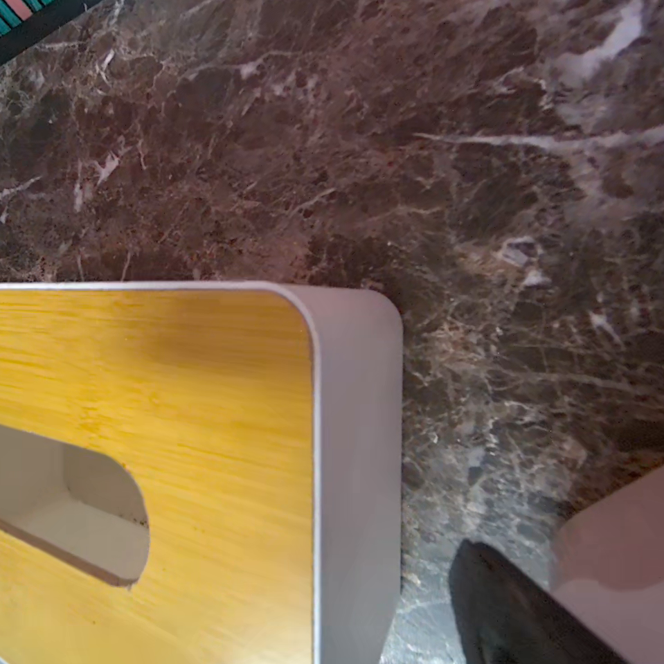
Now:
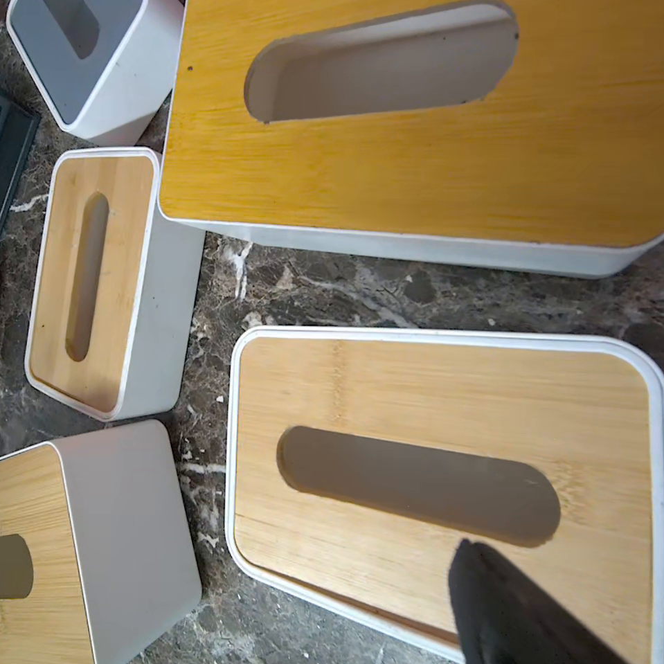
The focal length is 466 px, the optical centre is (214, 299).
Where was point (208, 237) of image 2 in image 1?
hidden
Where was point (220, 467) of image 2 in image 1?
out of view
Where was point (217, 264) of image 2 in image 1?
hidden
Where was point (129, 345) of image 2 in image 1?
out of view
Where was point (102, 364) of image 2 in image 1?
out of view
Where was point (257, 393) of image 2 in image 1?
out of view
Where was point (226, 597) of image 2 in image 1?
out of view
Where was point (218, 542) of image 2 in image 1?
out of view
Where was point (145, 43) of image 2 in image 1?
out of view
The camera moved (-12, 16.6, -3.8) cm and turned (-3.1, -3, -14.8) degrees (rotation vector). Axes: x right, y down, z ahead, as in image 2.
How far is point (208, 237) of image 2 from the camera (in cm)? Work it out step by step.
Same point in image 1: hidden, so can't triangulate
Depth by eye ≈ 35.1 cm
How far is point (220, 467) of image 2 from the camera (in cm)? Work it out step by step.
Same point in image 1: out of view, so can't triangulate
Depth by eye ≈ 33.2 cm
